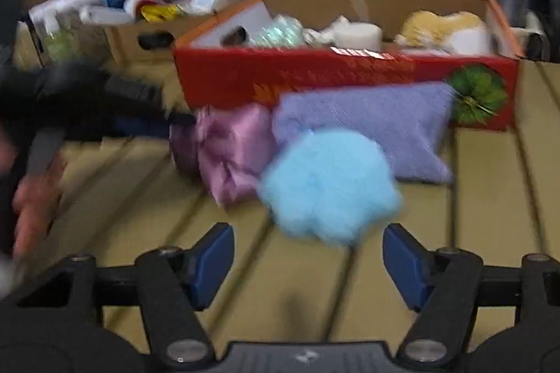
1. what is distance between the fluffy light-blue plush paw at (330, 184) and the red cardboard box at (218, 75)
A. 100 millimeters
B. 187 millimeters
B.
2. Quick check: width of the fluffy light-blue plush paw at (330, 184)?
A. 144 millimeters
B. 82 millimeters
B.
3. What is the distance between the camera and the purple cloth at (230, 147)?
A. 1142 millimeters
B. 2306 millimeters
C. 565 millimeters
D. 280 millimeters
D.
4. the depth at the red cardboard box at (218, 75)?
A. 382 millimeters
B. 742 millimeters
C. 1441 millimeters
A.
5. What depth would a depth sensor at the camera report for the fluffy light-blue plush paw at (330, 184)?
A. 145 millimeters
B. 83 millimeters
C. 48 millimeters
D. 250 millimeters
D.
